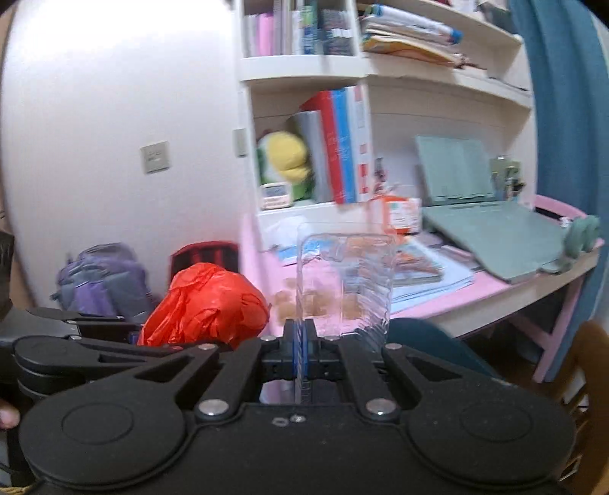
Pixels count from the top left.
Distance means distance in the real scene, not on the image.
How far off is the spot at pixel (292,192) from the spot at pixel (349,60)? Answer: 15.1 in
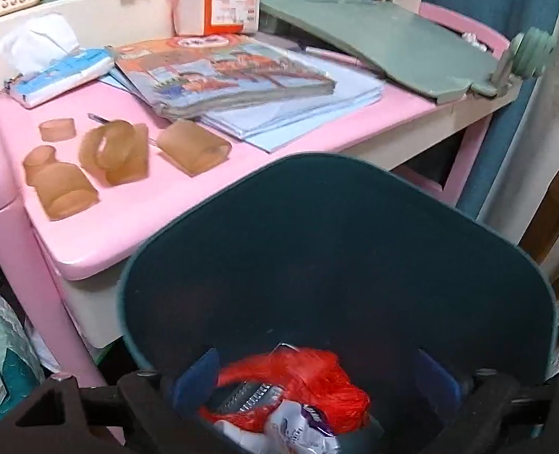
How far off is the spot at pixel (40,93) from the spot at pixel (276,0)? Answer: 17.4 in
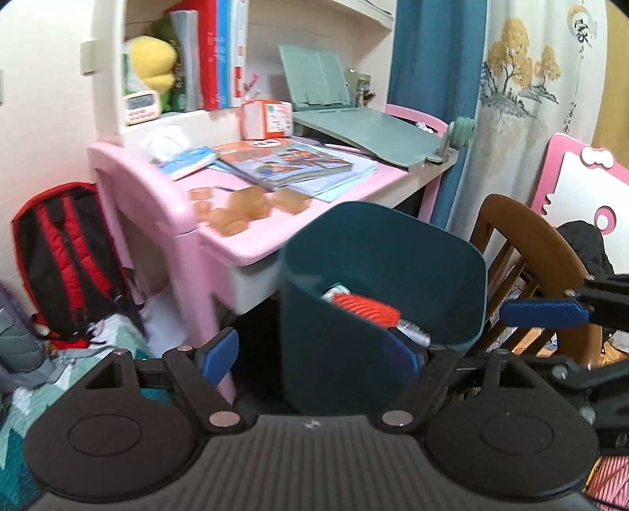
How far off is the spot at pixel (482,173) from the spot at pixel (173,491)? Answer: 52.8 in
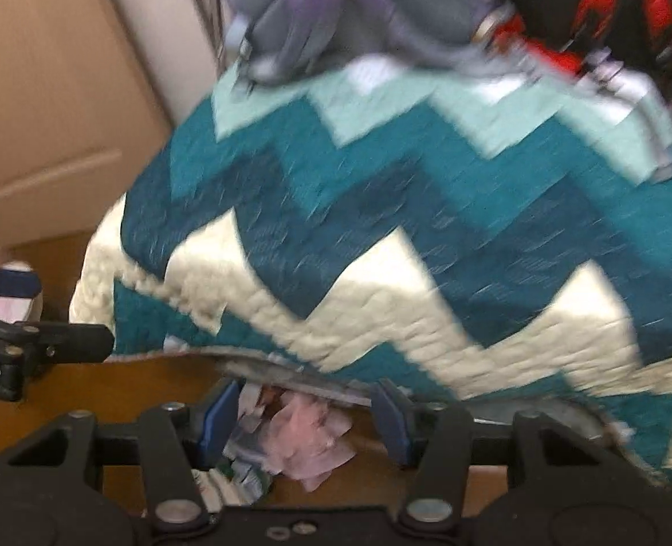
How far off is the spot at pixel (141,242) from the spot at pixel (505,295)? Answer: 12.7 in
